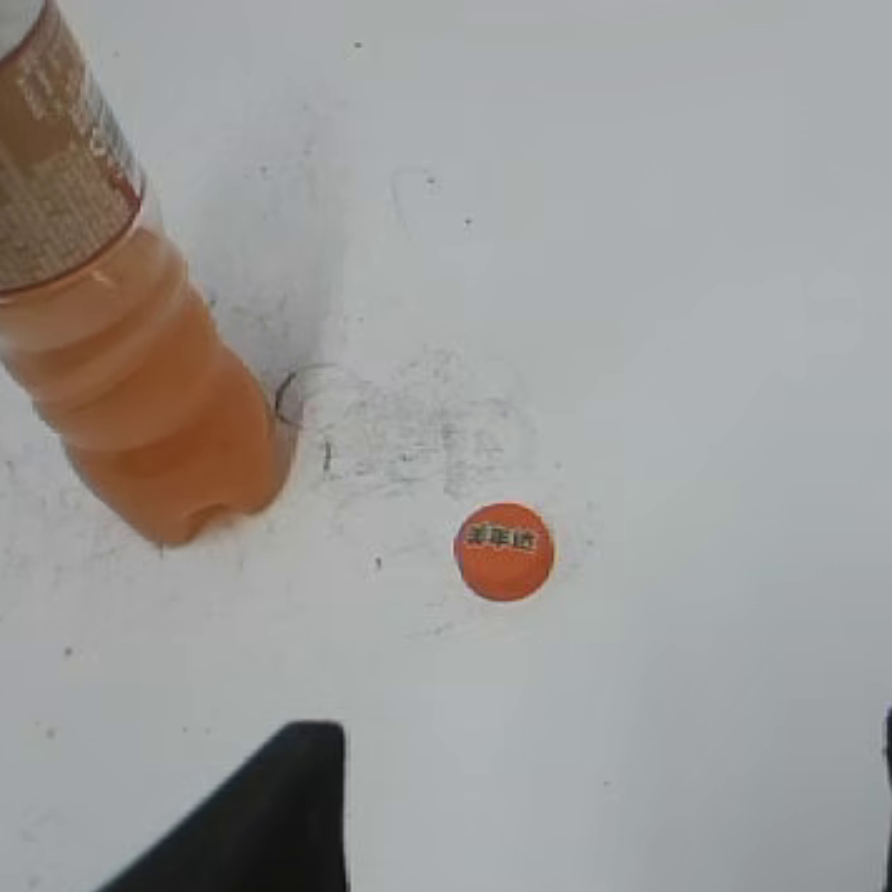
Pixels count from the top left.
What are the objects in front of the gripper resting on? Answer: They are resting on a white surface with dark smudges and specks.
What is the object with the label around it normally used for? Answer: It is a bottle, normally used for holding a drink.
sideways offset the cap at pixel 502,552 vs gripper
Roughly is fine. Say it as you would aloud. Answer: Three centimetres to the left.
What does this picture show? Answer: A plastic bottle of orange liquid and a round orange cap with dark lettering are on a scuffed white surface, with black gripper parts at the bottom edge.
